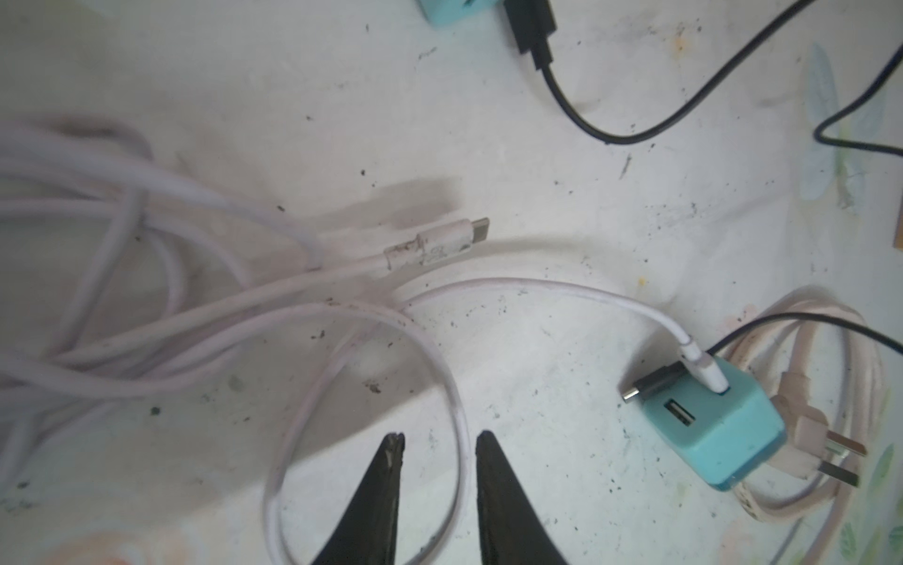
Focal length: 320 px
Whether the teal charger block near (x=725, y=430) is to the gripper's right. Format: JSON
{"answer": true}
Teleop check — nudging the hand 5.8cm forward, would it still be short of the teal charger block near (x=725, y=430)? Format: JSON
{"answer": false}
